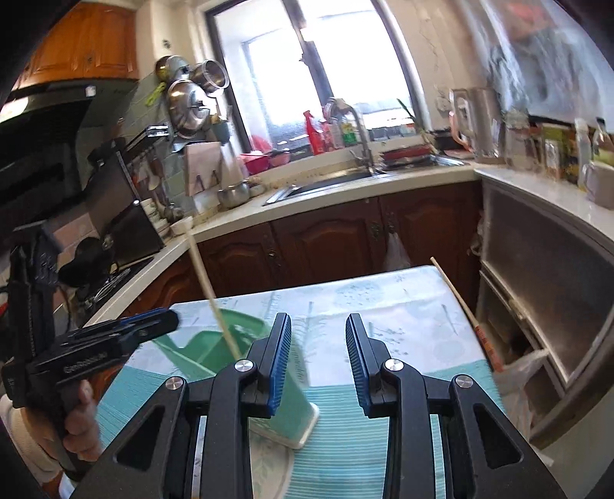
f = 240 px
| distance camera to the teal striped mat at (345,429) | 191 millimeters |
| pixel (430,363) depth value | 231 millimeters |
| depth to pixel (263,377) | 72 millimeters |
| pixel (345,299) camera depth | 385 millimeters |
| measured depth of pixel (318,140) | 1148 millimeters |
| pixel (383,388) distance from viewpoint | 70 millimeters |
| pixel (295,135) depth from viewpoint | 1290 millimeters |
